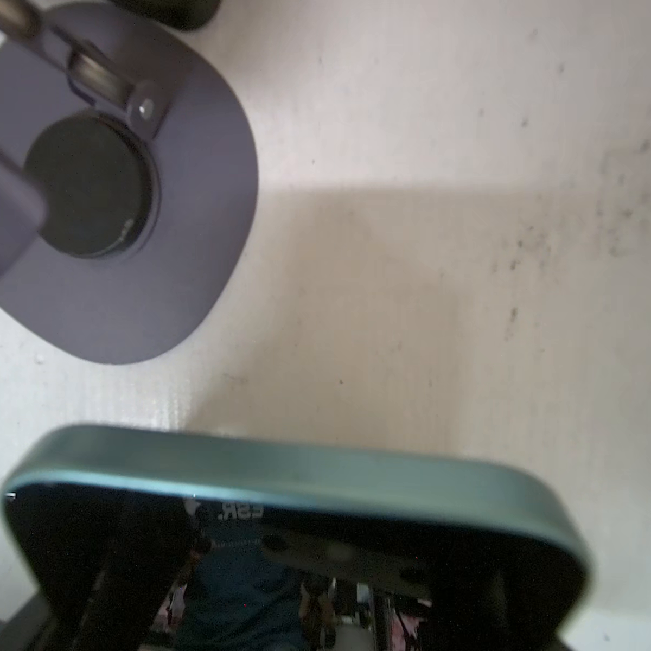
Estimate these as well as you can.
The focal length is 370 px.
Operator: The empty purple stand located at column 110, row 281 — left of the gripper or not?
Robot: yes
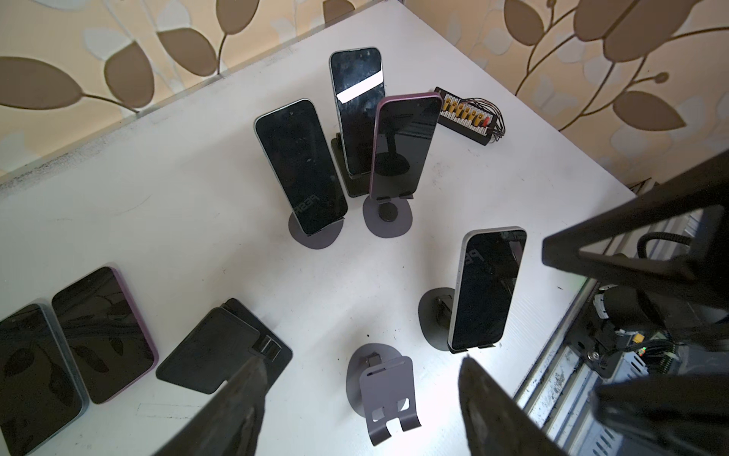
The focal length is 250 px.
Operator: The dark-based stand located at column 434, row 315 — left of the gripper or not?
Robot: no
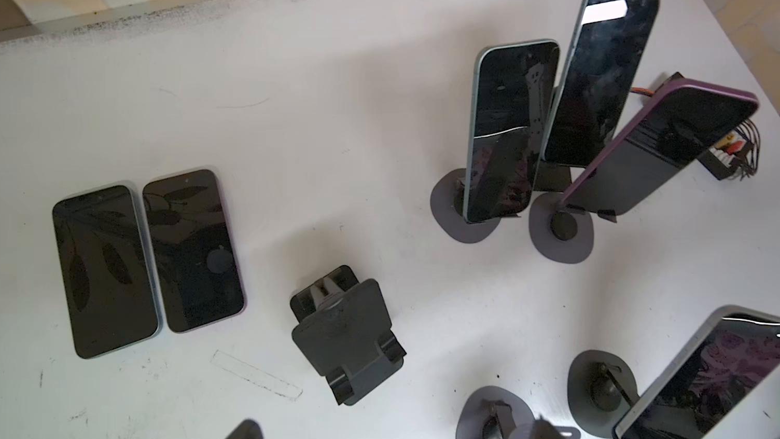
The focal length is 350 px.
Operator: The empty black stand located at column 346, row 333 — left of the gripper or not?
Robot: yes
